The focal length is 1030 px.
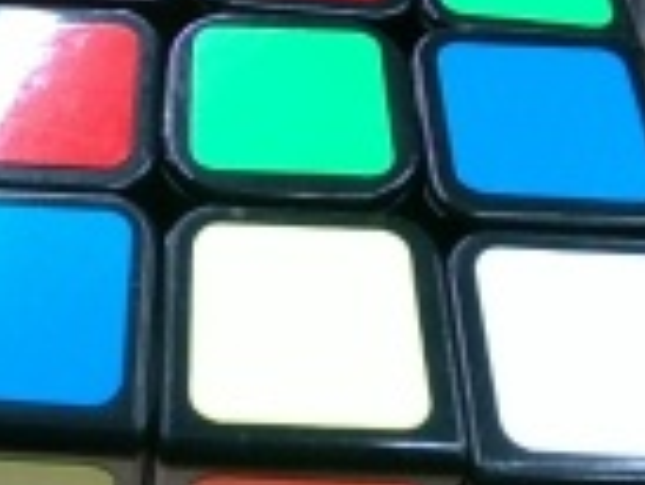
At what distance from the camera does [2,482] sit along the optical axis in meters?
0.070

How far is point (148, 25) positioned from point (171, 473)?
38mm

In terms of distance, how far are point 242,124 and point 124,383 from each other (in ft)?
0.080

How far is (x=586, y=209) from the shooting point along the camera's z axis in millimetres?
83

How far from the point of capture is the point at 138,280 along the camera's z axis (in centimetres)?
7.4

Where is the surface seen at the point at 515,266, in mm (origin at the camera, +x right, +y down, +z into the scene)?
(14, 2, 80)

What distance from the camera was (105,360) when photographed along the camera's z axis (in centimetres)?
7.0

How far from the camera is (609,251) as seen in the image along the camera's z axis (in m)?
0.082

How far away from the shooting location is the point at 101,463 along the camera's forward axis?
0.224ft

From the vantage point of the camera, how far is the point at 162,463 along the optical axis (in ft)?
0.225

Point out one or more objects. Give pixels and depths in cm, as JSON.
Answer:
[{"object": "cube", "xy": [303, 308], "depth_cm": 7.5}]

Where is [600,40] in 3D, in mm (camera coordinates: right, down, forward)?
(23, -17, 92)

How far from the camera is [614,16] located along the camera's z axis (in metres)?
0.100

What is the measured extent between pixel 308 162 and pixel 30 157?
2.2cm
